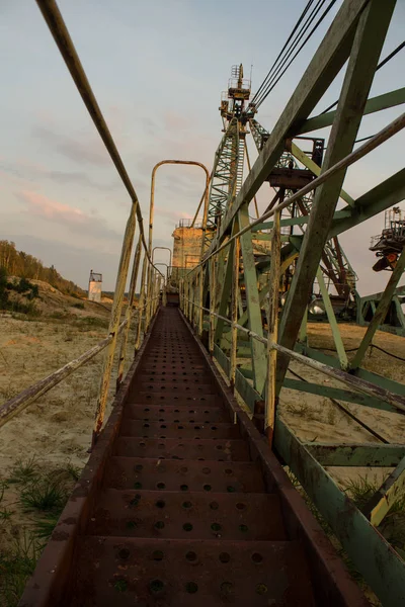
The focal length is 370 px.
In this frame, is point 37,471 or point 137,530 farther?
point 37,471

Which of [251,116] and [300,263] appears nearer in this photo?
[300,263]

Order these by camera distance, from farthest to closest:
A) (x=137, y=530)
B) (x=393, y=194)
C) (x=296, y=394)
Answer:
(x=296, y=394) > (x=393, y=194) > (x=137, y=530)

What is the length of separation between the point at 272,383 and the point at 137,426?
120cm

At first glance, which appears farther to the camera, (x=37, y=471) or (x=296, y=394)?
(x=296, y=394)

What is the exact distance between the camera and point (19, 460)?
3143mm

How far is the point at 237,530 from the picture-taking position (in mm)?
1665

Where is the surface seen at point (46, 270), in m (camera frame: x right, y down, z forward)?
(-11.91, -2.51, 27.94)

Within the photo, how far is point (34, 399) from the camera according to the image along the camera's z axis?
1026 millimetres

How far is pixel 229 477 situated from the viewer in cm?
207

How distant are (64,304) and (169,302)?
22.4 feet

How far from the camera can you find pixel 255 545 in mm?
1458

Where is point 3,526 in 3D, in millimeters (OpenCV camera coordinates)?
(-1234, 1385, 2275)

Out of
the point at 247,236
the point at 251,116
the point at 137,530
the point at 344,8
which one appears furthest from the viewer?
the point at 251,116

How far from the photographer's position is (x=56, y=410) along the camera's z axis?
4.60 meters

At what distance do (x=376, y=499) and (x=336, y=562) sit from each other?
1079mm

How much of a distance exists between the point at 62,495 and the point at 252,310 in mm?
2160

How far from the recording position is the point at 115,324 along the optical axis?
2438 mm

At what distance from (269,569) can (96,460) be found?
93cm

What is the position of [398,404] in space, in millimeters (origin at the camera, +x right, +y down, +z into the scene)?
(536, 275, 1003)

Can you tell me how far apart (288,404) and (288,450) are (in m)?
3.83

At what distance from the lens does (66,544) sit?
1235 mm

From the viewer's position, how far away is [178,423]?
9.75ft
